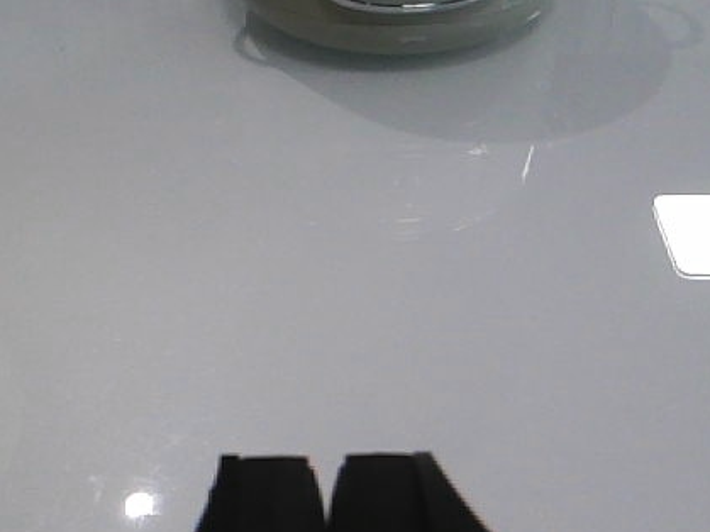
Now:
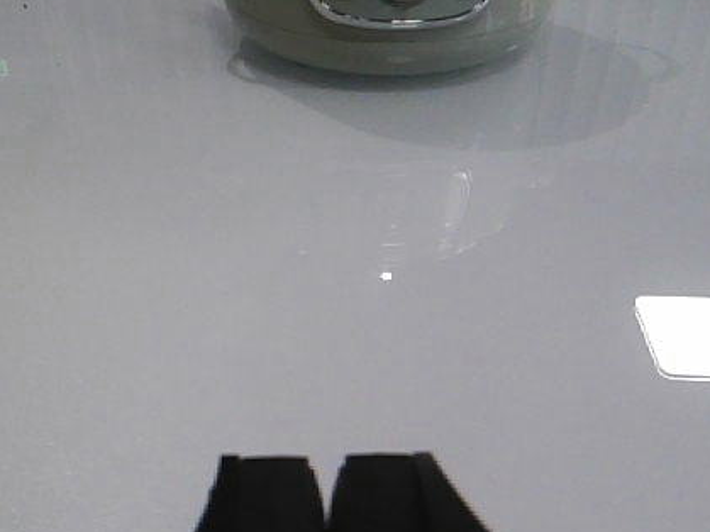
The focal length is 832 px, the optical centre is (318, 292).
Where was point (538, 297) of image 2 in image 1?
[553, 320]
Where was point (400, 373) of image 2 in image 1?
[418, 413]
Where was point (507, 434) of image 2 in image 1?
[523, 480]
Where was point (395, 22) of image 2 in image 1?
[406, 7]
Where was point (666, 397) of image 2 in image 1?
[679, 433]
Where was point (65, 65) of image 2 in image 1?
[69, 49]
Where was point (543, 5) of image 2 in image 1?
out of view
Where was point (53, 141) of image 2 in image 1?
[63, 145]
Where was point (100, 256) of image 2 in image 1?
[119, 284]
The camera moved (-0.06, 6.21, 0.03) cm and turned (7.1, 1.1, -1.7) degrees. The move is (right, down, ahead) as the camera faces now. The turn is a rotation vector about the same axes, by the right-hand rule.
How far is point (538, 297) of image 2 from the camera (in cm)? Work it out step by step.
Same point in image 1: (553, 320)
Lens distortion: small
Without the rotation = (553, 320) rotated by (-7.1, -1.1, 1.7) degrees = (536, 431)
Parallax in y = 431 - 297 = 134 px
Pixels from centre = 431 - 292 = 139 px
Depth = (focal length * move down - pixels from centre * move ahead) / parallax = (832 * 6.21 - 139 * 0.03) / 134 = (5166.72 - 4.17) / 134 = 5162.55 / 134 = 38.5 cm
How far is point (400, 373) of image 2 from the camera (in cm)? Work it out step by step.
Same point in image 1: (418, 413)
Lens distortion: small
Without the rotation = (418, 413) rotated by (-7.1, -1.1, 1.7) degrees = (399, 523)
Parallax in y = 523 - 373 = 150 px
Pixels from centre = 523 - 292 = 231 px
Depth = (focal length * move down - pixels from centre * move ahead) / parallax = (832 * 6.21 - 231 * 0.03) / 150 = (5166.72 - 6.93) / 150 = 5159.79 / 150 = 34.4 cm
